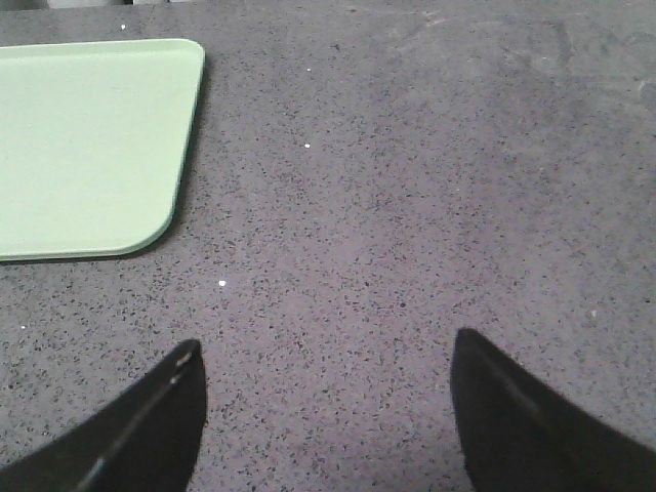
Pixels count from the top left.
### Is pixel <206, 468> or is pixel <122, 243> the farther one from the camera?
pixel <122, 243>

### How far back from the lens is pixel <645, 128> (millimeters)?
406

### Depth to pixel <572, 394>, please. Answer in millimeters.
272

### Depth-wise, which is further back, pixel <490, 363> or pixel <228, 314>?
pixel <228, 314>

### Tell me the distance from the viewpoint to pixel <592, 181>. Answer in millimeters.
371

### How far does pixel <645, 128> sit from pixel <228, 314> (millimeters)?
355

